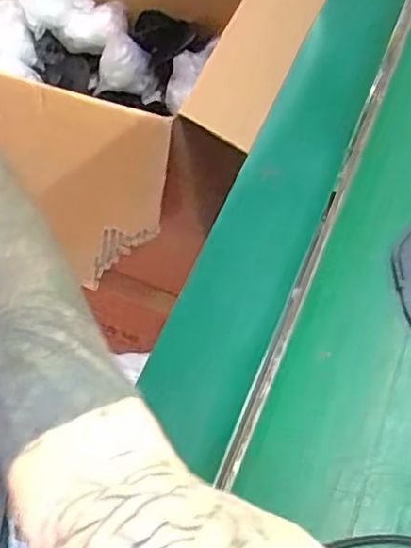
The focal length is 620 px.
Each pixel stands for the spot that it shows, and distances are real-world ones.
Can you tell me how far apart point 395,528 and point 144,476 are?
0.110m

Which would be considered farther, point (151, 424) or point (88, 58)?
point (88, 58)

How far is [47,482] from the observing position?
8.18 inches

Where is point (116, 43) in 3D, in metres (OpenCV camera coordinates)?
(-0.131, -0.341, 0.948)

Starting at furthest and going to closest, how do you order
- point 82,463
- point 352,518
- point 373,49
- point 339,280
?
point 373,49, point 339,280, point 352,518, point 82,463

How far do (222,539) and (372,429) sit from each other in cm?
10.1

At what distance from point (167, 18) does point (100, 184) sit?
0.492 m

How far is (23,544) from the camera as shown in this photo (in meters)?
0.393

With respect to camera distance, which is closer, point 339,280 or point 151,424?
point 151,424

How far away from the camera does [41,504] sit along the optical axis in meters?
0.205

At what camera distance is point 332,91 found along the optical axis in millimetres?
358

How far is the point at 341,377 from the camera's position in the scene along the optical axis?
0.283 m

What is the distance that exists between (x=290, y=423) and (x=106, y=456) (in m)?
0.097

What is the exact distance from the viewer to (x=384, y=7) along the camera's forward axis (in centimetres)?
38.4

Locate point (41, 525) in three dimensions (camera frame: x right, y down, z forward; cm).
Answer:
(-5.3, 8.2, 20.3)

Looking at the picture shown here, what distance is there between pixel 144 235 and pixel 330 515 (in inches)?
14.35

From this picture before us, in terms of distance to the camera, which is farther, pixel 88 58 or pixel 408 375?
pixel 88 58

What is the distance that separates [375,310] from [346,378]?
3.7 cm

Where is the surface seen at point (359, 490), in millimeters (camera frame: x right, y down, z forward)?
(65, 91, 255)

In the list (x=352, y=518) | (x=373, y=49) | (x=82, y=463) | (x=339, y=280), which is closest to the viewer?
(x=82, y=463)

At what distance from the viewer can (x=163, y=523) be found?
0.642 ft

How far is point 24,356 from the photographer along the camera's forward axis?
235 mm

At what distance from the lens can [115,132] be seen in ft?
1.760
